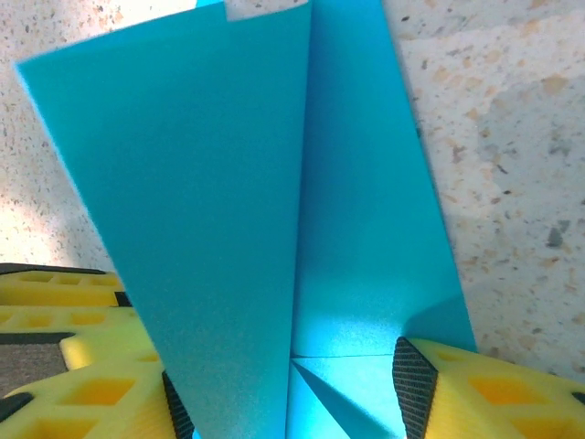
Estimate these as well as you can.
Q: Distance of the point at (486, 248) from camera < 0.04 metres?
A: No.
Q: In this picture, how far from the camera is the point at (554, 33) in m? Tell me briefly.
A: 0.065 metres, roughly.
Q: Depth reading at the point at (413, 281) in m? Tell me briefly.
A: It's 0.086 metres away.
